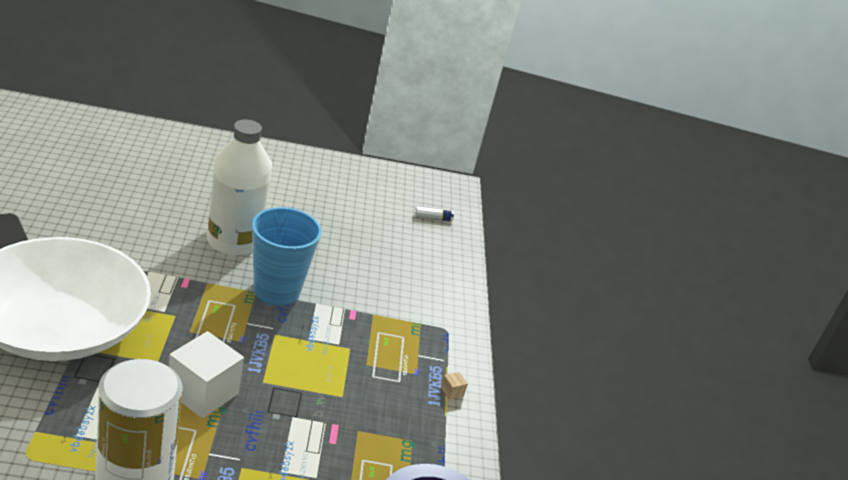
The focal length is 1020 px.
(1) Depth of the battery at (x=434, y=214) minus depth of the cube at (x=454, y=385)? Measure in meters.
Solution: About 0.266 m.
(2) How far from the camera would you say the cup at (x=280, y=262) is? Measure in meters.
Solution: The cup at (x=280, y=262) sits about 1.082 m away.
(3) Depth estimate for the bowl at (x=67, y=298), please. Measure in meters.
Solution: Its depth is about 1.061 m.
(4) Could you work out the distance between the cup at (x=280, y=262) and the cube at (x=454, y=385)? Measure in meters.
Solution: The distance is about 0.226 m.
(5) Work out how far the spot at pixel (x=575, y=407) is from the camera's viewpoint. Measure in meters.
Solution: I'd estimate 2.329 m.
